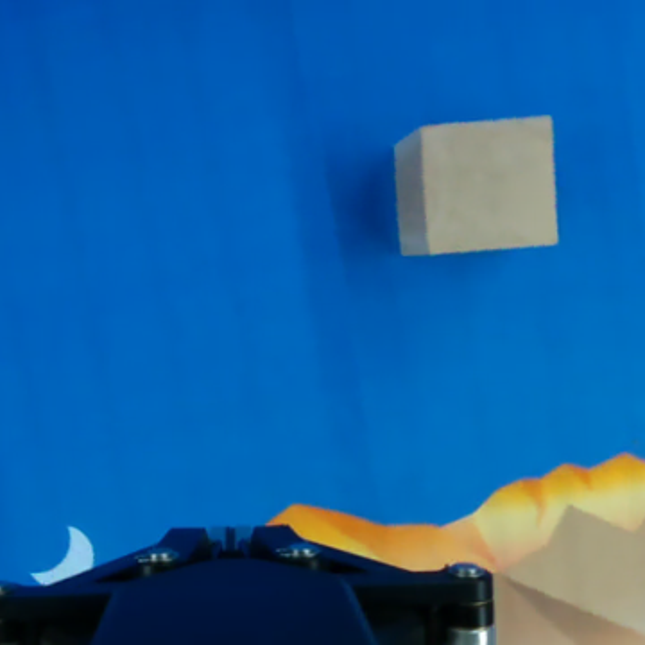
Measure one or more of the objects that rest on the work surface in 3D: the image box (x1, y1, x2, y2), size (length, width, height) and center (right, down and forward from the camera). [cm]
1. beige cube: [394, 116, 557, 256]; [6.4, 5.8, 6.0]; [7.0, -6.5, 41.3] cm

